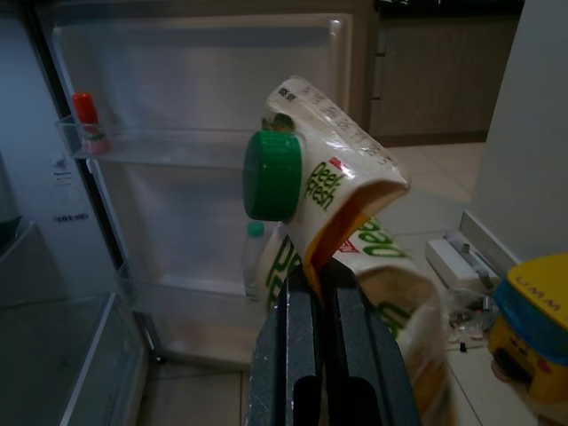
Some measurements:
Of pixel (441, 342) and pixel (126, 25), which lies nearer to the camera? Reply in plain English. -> I'd say pixel (441, 342).
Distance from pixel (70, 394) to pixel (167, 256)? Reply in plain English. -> Best guess: 28.4 centimeters.
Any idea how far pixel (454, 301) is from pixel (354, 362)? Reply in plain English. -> I'd say 111.0 centimeters.
